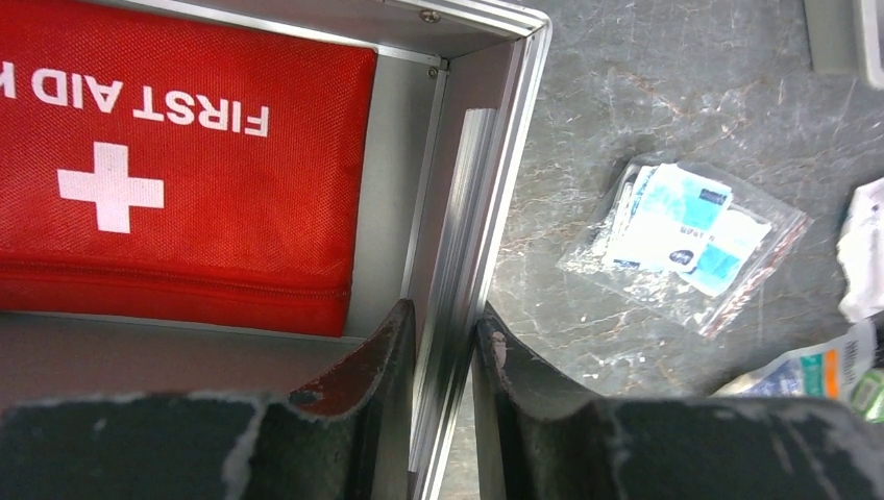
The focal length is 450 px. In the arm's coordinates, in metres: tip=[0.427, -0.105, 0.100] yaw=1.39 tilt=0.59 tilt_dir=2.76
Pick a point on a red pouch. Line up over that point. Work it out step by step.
Red pouch: pixel (182, 129)
Where the gripper would land: (424, 247)
Error right in the picture ≈ -0.097 m
Error up in the picture ≈ 0.054 m
Picture right, in the arm's axes = (cos(yaw), sin(yaw)) = (cos(1.39), sin(1.39)) = (0.180, 0.984)
Picture up, in the arm's axes = (-sin(yaw), cos(yaw)) = (-0.984, 0.180)
Move = error right · picture right + error up · picture up = -0.097 · (0.180, 0.984) + 0.054 · (-0.984, 0.180) = (-0.071, -0.086) m
New position = tip + move = (0.427, -0.105) + (-0.071, -0.086) = (0.356, -0.191) m
Length of the move = √((-0.071)² + (-0.086)²) = 0.112 m
Lined up before moving (within 0.02 m)? 0.112 ≥ 0.02, so no
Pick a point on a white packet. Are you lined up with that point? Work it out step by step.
White packet: pixel (817, 370)
Where the gripper would land: (424, 247)
Error right in the picture ≈ 0.253 m
Error up in the picture ≈ -0.099 m
Picture right, in the arm's axes = (cos(yaw), sin(yaw)) = (cos(1.39), sin(1.39)) = (0.180, 0.984)
Picture up, in the arm's axes = (-sin(yaw), cos(yaw)) = (-0.984, 0.180)
Move = error right · picture right + error up · picture up = 0.253 · (0.180, 0.984) + (-0.099) · (-0.984, 0.180) = (0.143, 0.231) m
New position = tip + move = (0.427, -0.105) + (0.143, 0.231) = (0.570, 0.126) m
Length of the move = √(0.143² + 0.231²) = 0.272 m
Lined up (within 0.02 m)? 0.272 ≥ 0.02, so no
